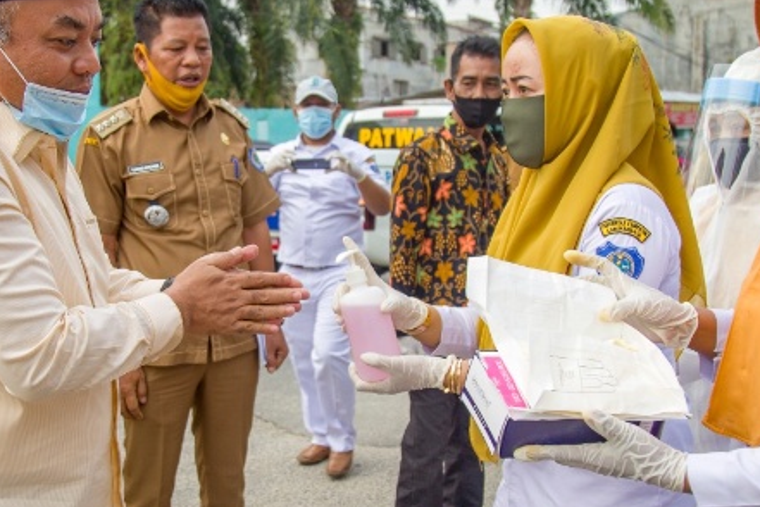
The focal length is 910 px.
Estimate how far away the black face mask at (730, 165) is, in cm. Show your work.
Edge pixels: (730, 138), (730, 188)
Physical span ≈ 15.8 cm
Span in pixels = 188 − 138 = 50 px
Depth = focal length × physical span / span in pixels = 910 × 15.8 / 50 = 287.6 cm
